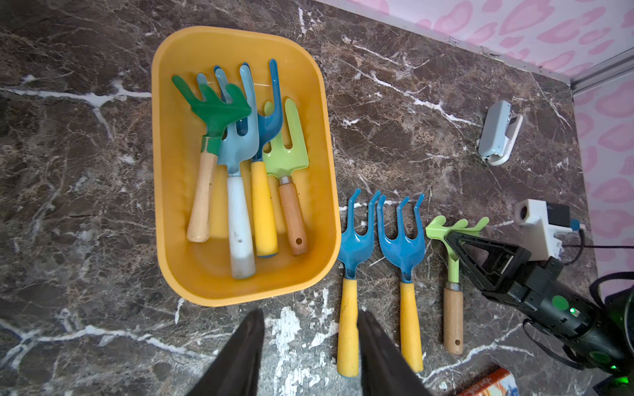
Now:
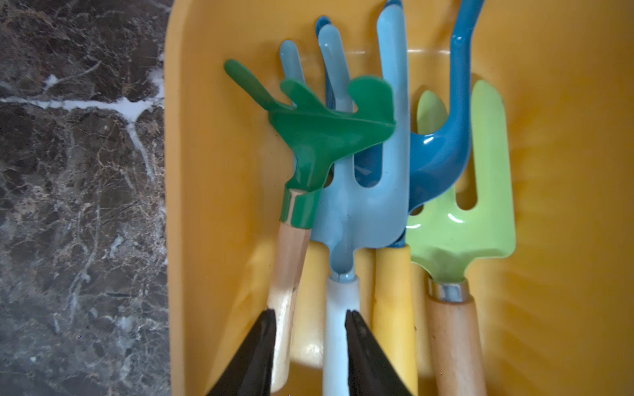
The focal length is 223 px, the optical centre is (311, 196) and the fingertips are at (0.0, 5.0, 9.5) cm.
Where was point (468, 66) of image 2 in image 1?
[279, 90]
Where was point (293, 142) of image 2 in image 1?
[205, 118]
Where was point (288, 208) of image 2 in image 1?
[204, 144]
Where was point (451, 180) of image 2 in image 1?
[277, 131]
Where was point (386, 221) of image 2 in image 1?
[251, 148]
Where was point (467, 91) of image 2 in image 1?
[280, 99]
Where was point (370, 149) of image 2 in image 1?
[242, 120]
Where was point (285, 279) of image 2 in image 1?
[205, 178]
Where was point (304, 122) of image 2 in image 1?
[210, 109]
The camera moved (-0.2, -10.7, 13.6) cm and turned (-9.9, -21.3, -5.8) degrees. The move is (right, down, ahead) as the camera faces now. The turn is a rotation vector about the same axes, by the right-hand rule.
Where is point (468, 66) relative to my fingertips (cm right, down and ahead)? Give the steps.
Same point in image 1: (279, 90)
Lens distortion: small
With the camera's turn undone = (279, 90) rotated by (9.9, 21.3, 5.8) degrees = (379, 35)
Disparity in x = 379 − 468 = -89 px
Pixels from centre = 379 − 311 = 68 px
Depth = (focal length × move right − pixels from centre × move ahead) / disparity = (223 × (-0.2) − 68 × 13.6) / (-89) = (-44.6 − 924.8) / (-89) = -969.4 / (-89) = 10.9 cm
Right of the camera ≈ 7.7 cm
Down from the camera ≈ -6.0 cm
Offset = (right, down, depth) − fingertips = (7.7, -6.0, 10.9) − (0.0, 5.0, 9.5) = (7.7, -11.0, 1.4) cm
Would closing now pinch that exact spot? no
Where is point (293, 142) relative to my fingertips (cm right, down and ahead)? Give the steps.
Same point in image 1: (205, 118)
Lens distortion: small, but non-square pixels can throw off triangulation
Estimated depth ≈ 11.3 cm
Right of the camera = (x − centre x) × depth / focal length = (293 − 311) × 11.3 / 223 = -0.9 cm
Down from the camera = (y − centre y) × depth / focal length = (142 − 196) × 11.3 / 223 = -2.7 cm
Offset = (right, down, depth) − fingertips = (-0.9, -2.7, 11.3) − (0.0, 5.0, 9.5) = (-0.9, -7.7, 1.8) cm
Would closing now pinch that exact spot? no
